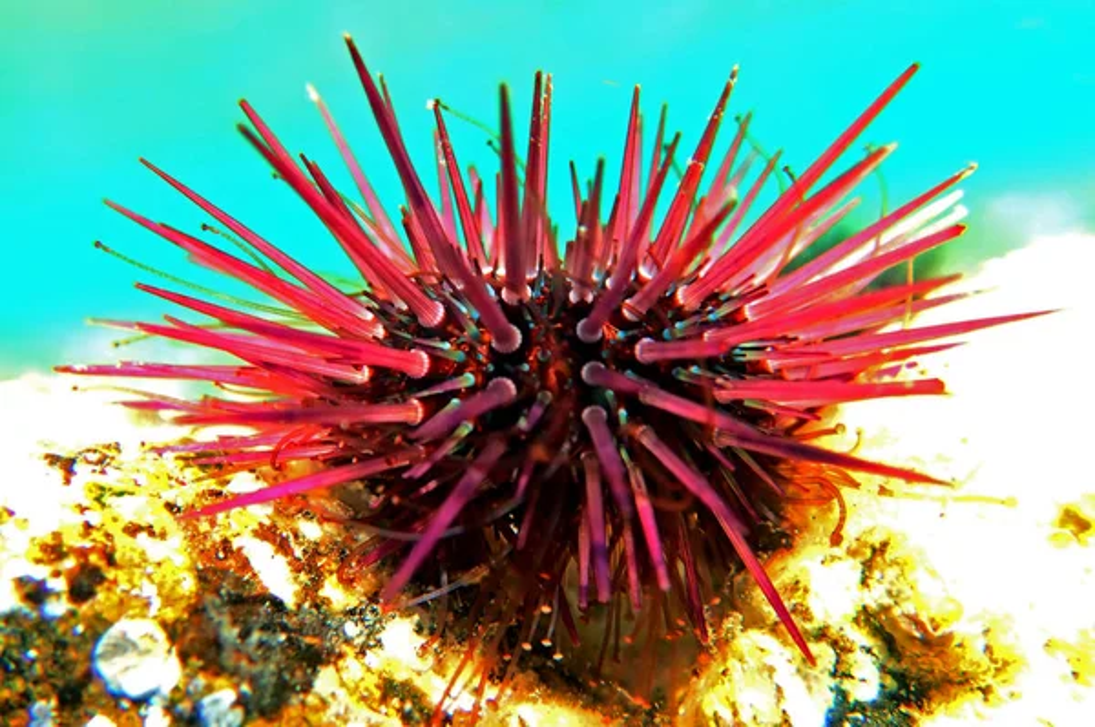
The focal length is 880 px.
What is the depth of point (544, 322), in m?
0.087
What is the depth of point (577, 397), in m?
0.085
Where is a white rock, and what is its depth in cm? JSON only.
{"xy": [137, 660], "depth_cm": 7.5}
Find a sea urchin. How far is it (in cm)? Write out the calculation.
Pixel: (557, 368)
Endpoints: (61, 368), (1017, 316)
Size in pixels = sqrt((1017 - 61)**2 + (368 - 316)**2) = 957 px
True size ~ 9.7 cm
Distance from the camera = focal length * true size / size in pixels = 880 * 9.7 / 957 = 8.9 cm
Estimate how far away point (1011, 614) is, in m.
0.086
